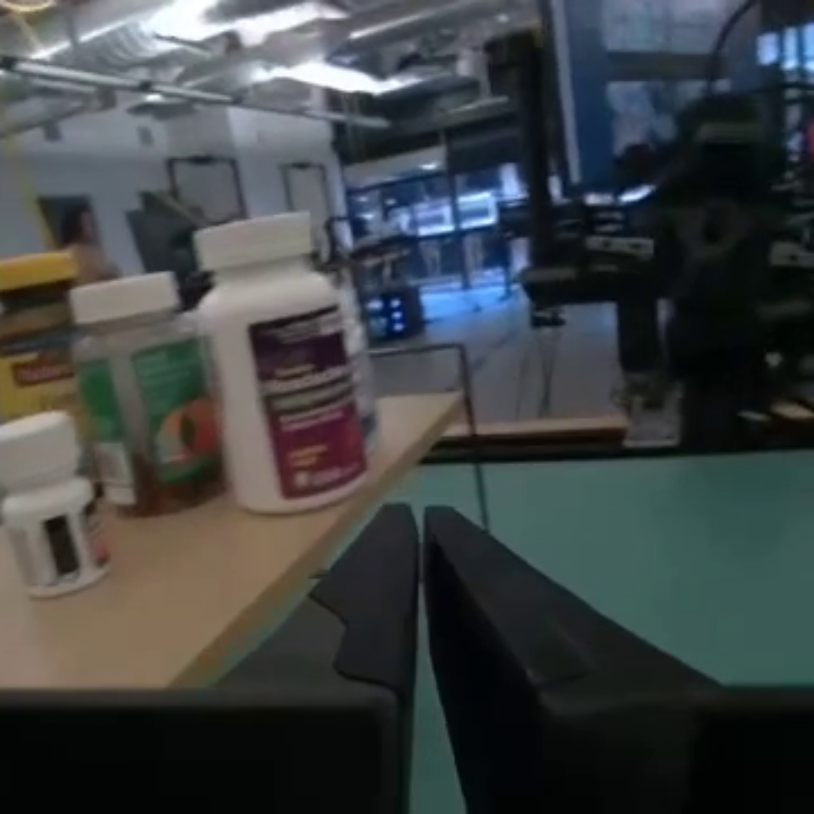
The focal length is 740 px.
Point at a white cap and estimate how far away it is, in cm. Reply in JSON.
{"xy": [252, 240], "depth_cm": 30.8}
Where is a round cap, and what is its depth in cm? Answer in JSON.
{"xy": [111, 301], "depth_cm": 34.5}
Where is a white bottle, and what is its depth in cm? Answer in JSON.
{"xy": [267, 315], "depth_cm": 30.6}
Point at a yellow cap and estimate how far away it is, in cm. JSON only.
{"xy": [32, 270], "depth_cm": 39.2}
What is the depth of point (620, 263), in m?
0.539
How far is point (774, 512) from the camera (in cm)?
56.1
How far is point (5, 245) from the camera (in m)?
4.738
